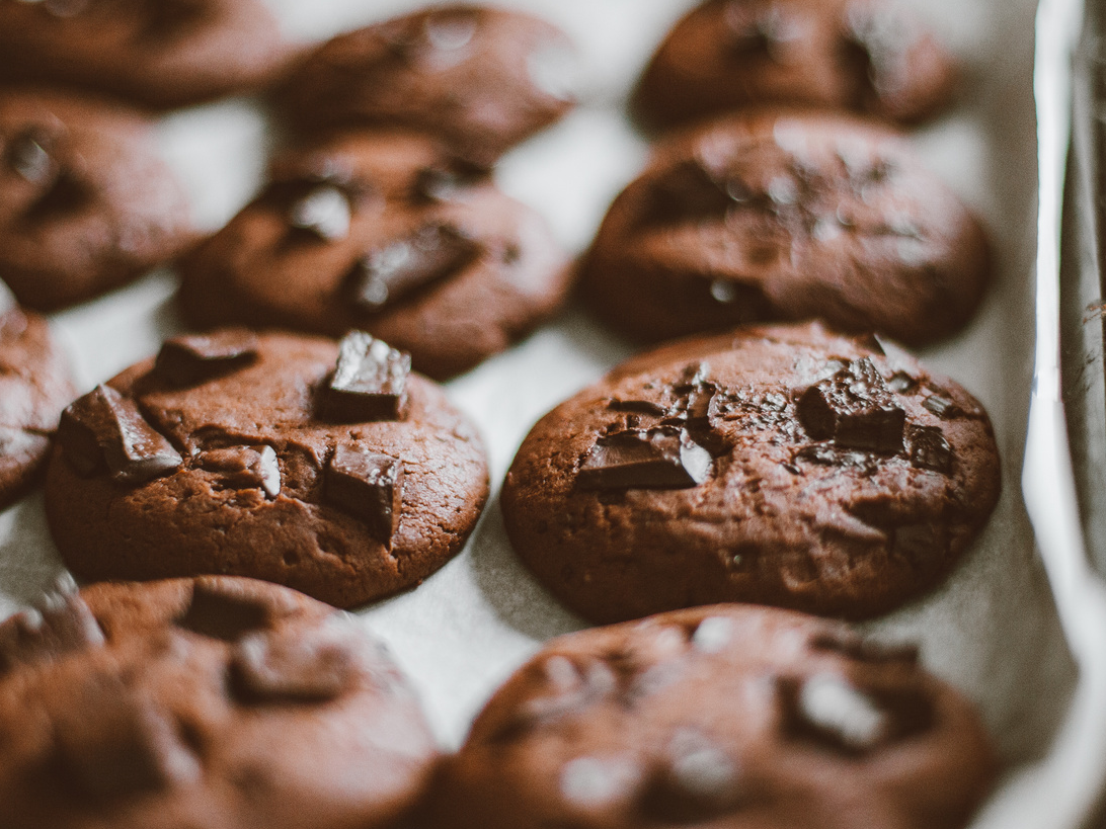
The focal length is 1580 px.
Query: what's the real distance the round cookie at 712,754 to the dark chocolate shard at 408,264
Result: 12.5 cm.
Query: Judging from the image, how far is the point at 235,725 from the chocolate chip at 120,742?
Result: 1.5 cm.
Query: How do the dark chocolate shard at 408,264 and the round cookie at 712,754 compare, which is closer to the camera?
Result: The round cookie.
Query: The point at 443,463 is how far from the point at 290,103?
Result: 13.5 cm.
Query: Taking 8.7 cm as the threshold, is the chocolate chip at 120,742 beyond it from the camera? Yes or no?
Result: Yes.
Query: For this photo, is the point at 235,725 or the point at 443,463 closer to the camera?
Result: The point at 235,725.
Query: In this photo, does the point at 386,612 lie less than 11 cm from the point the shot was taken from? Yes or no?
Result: No.
